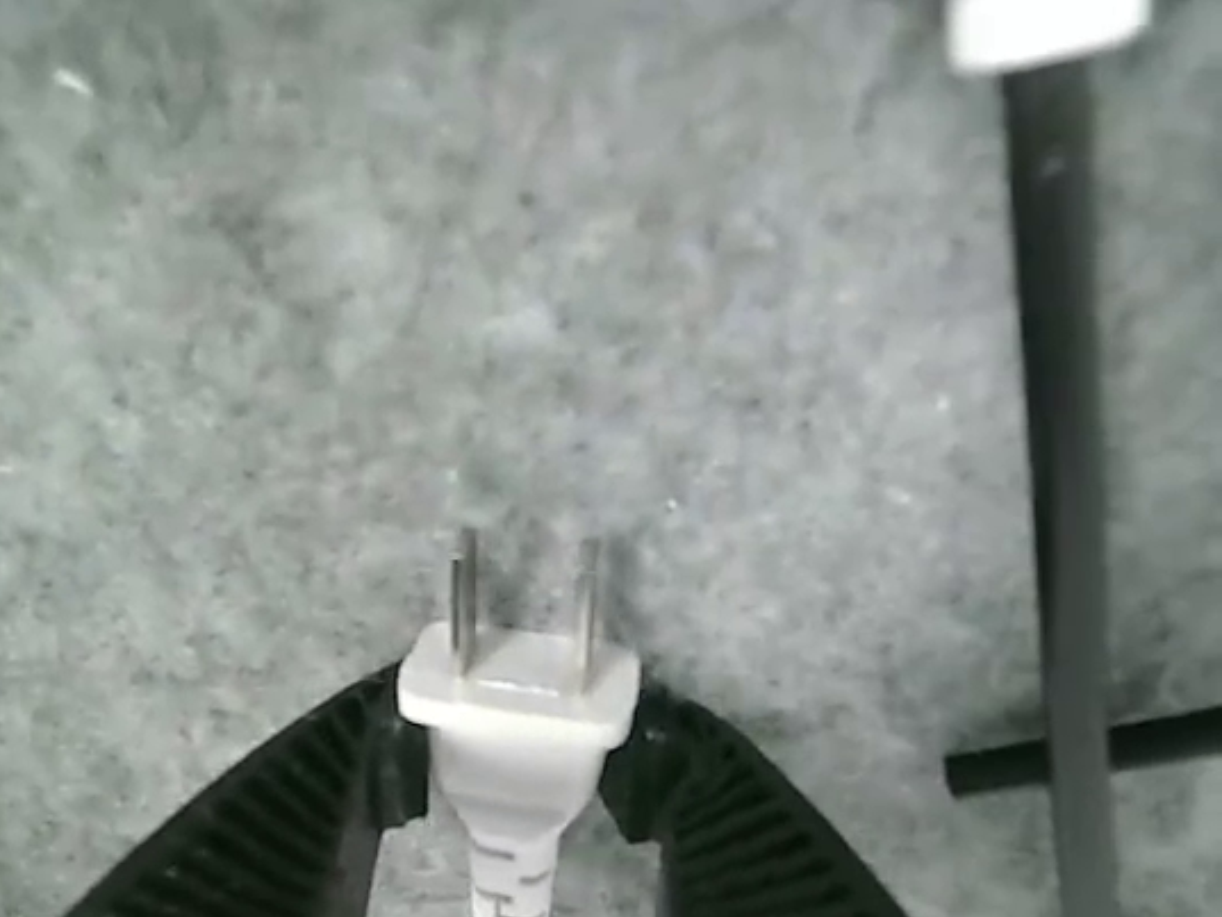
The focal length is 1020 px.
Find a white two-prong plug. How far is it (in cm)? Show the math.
Location: (526, 711)
Edges: (399, 676), (602, 763)
Apparent span = √((602 - 399)² + (763 - 676)²) = 221 px
Physical span ≈ 2.3 cm
Depth = focal length × physical span / apparent span = 1020 × 2.3 / 221 = 10.6 cm
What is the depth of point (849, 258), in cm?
8.8
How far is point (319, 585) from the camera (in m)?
0.12
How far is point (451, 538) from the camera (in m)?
0.11
